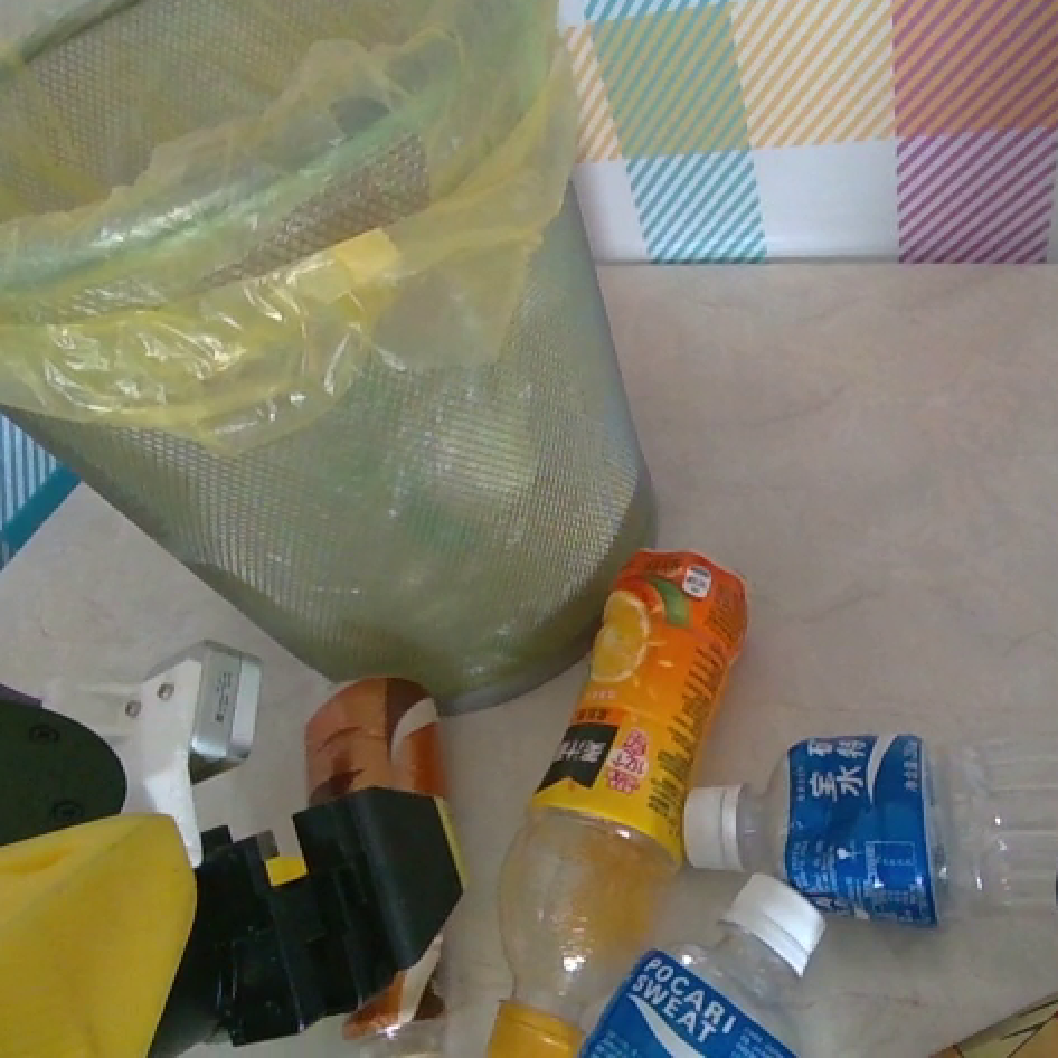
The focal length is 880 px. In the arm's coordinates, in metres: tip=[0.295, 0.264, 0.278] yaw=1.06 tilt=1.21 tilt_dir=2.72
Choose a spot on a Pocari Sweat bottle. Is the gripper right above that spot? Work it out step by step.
Pocari Sweat bottle: pixel (710, 1003)
Going straight down, the gripper lands: below the image
Error right in the image ≈ -0.025 m
Error up in the image ≈ 0.036 m
Image right, in the arm's axes = (cos(yaw), sin(yaw)) = (cos(1.06), sin(1.06)) = (0.489, 0.872)
Image up, in the arm's axes = (-sin(yaw), cos(yaw)) = (-0.872, 0.489)
Move = error right × image right + error up × image up = -0.025 × (0.489, 0.872) + 0.036 × (-0.872, 0.489) = (-0.044, -0.004) m
New position = tip + move = (0.295, 0.264) + (-0.044, -0.004) = (0.251, 0.260) m
Distance to move = √((-0.044)² + (-0.004)²) = 0.044 m
Lined up (within 0.02 m)? 0.044 ≥ 0.02, so no
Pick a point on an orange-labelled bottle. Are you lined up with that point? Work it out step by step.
Orange-labelled bottle: pixel (645, 703)
Going straight down, the gripper lands: below the image
Error right in the image ≈ -0.042 m
Error up in the image ≈ 0.144 m
Image right, in the arm's axes = (cos(yaw), sin(yaw)) = (cos(1.06), sin(1.06)) = (0.489, 0.872)
Image up, in the arm's axes = (-sin(yaw), cos(yaw)) = (-0.872, 0.489)
Move = error right × image right + error up × image up = -0.042 × (0.489, 0.872) + 0.144 × (-0.872, 0.489) = (-0.146, 0.034) m
New position = tip + move = (0.295, 0.264) + (-0.146, 0.034) = (0.149, 0.298) m
Distance to move = √((-0.146)² + 0.034²) = 0.150 m
Lined up (within 0.02 m)? 0.150 ≥ 0.02, so no
